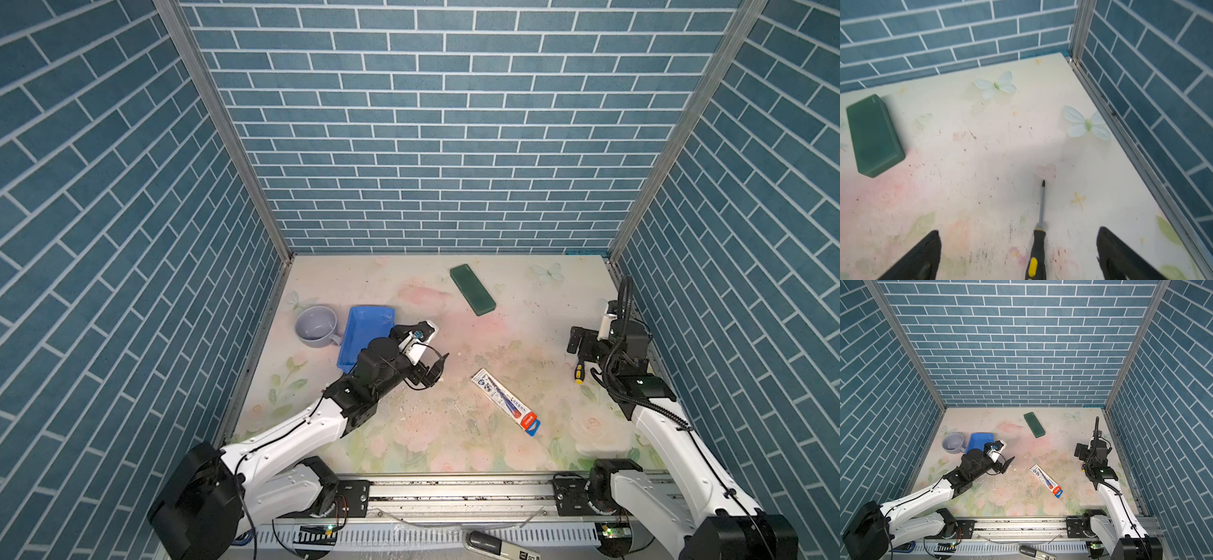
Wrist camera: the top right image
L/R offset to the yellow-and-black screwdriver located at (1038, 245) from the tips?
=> right: 31 mm
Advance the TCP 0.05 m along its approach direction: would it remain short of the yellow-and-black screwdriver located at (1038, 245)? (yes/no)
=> yes
